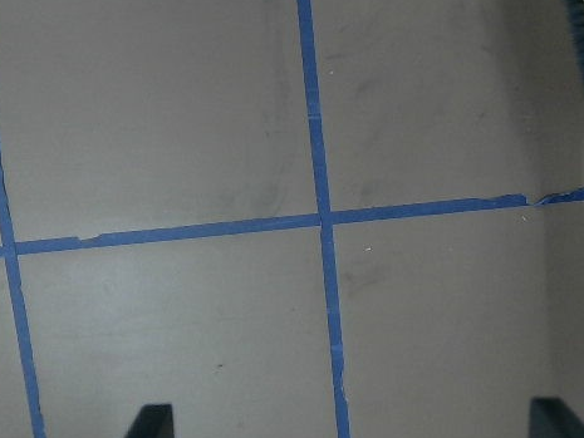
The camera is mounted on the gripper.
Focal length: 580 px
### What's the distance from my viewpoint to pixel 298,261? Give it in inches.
17.8

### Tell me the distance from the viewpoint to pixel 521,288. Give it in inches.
17.7

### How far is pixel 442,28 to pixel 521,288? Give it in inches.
8.2

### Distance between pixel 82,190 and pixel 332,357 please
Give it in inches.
9.2

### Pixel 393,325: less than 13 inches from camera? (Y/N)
N

